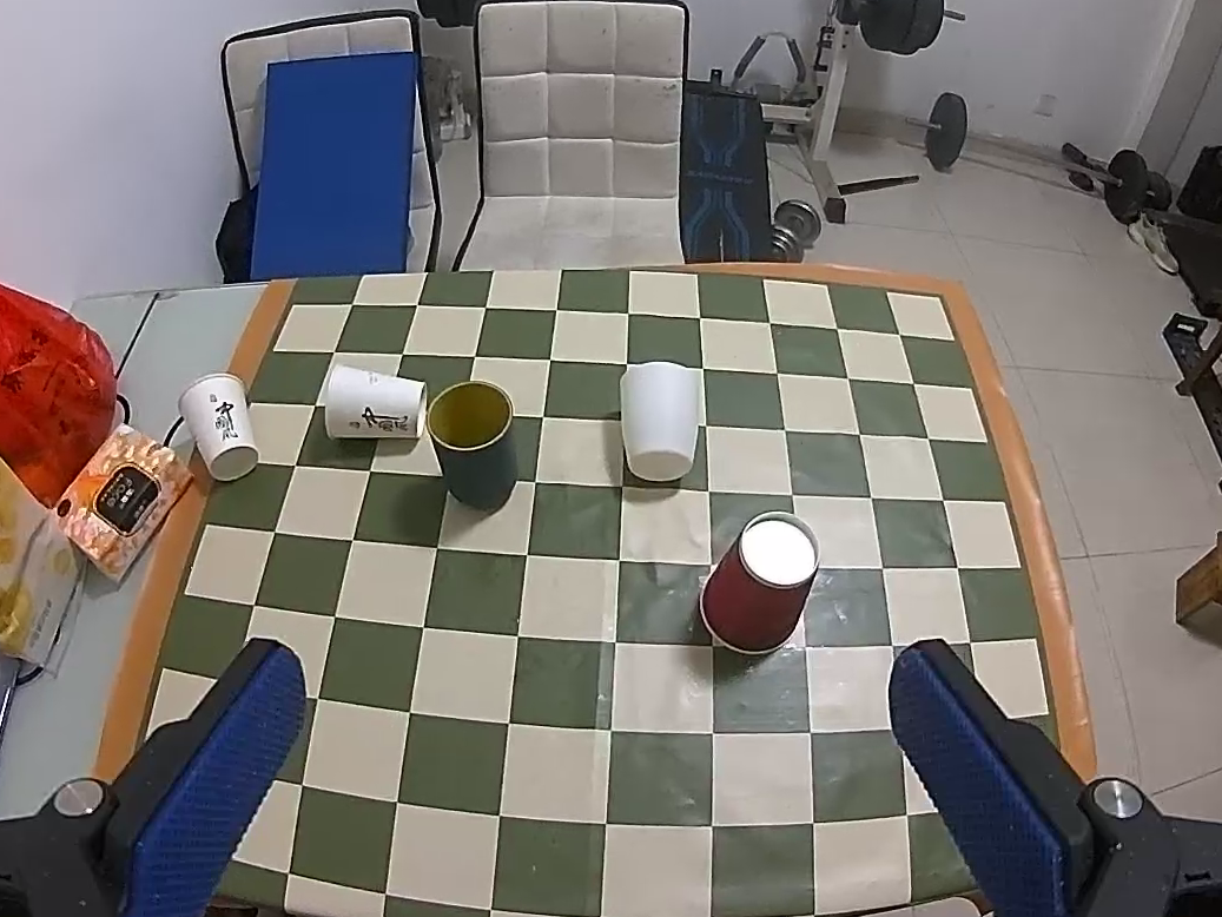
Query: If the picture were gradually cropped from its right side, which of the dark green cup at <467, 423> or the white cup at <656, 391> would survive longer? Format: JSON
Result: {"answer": "the dark green cup"}
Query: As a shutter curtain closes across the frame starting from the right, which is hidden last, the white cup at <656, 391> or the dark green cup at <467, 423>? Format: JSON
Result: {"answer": "the dark green cup"}
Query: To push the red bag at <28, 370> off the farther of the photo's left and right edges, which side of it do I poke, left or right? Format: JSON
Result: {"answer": "left"}
